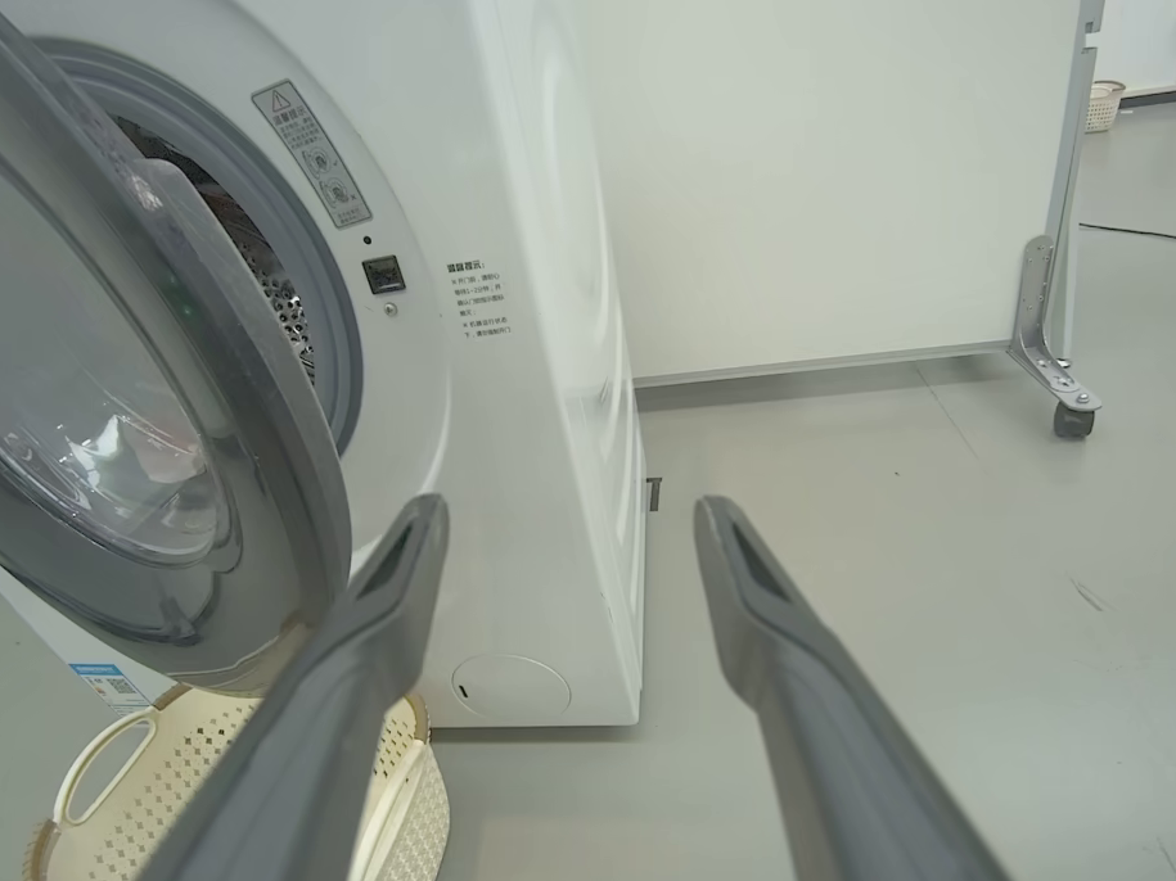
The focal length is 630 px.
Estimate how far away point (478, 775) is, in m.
0.60
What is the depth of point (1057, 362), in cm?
86.5
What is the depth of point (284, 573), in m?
0.32
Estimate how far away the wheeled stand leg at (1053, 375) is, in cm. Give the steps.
True size: about 24.3 cm
Edges: (1023, 269), (1072, 438)
Size in the image = sqrt((1072 - 1023)^2 + (438 - 269)^2) = 176 px
Distance from the camera = focal length * true size / size in the image = 630 * 24.3 / 176 = 87.0 cm
